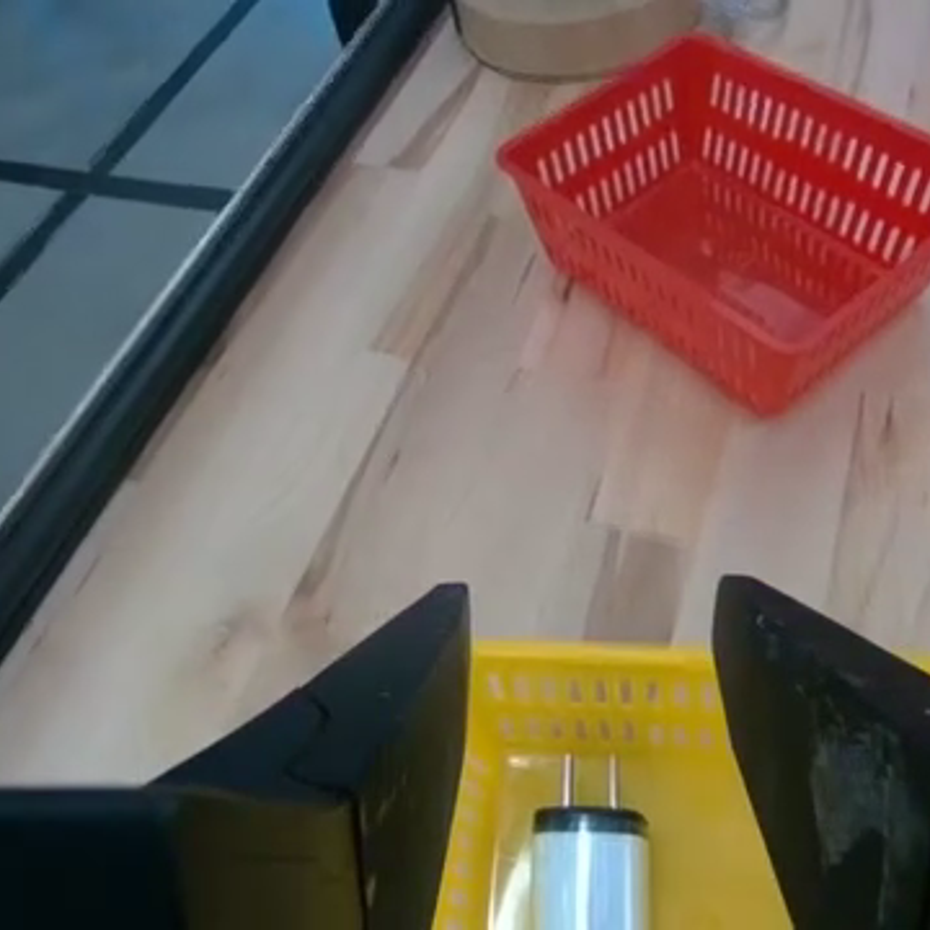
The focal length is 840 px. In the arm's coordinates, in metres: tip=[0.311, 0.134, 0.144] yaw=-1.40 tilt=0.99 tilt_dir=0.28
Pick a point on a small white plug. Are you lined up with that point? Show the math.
Small white plug: pixel (582, 866)
Where the gripper would land, going straight down: (656, 848)
Error right in the picture ≈ -0.017 m
Error up in the picture ≈ -0.006 m
Picture right, in the arm's axes = (cos(yaw), sin(yaw)) = (cos(-1.40), sin(-1.40)) = (0.170, -0.985)
Picture up, in the arm's axes = (-sin(yaw), cos(yaw)) = (0.985, 0.170)
Move = error right × picture right + error up × picture up = -0.017 × (0.170, -0.985) + (-0.006) × (0.985, 0.170) = (-0.009, 0.016) m
Goal = tip + move = (0.311, 0.134) + (-0.009, 0.016) = (0.302, 0.150) m
Distance to move = √((-0.009)² + 0.016²) = 0.018 m
Lined up (within 0.02 m)? 0.018 < 0.02, so yes
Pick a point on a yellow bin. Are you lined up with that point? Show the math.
Yellow bin: pixel (688, 773)
Where the gripper would land, going straight down: (656, 848)
Error right in the picture ≈ 0.011 m
Error up in the picture ≈ 0.024 m
Picture right, in the arm's axes = (cos(yaw), sin(yaw)) = (cos(-1.40), sin(-1.40)) = (0.170, -0.985)
Picture up, in the arm's axes = (-sin(yaw), cos(yaw)) = (0.985, 0.170)
Move = error right × picture right + error up × picture up = 0.011 × (0.170, -0.985) + 0.024 × (0.985, 0.170) = (0.026, -0.007) m
Goal = tip + move = (0.311, 0.134) + (0.026, -0.007) = (0.337, 0.127) m
Distance to move = √(0.026² + (-0.007)²) = 0.027 m
Lined up (within 0.02 m)? 0.027 ≥ 0.02, so no
